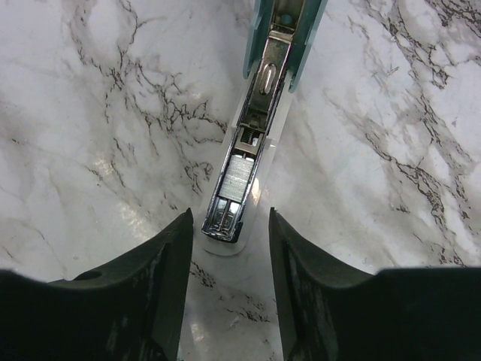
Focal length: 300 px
[INFO] finger-to-stapler gap: 9.4cm
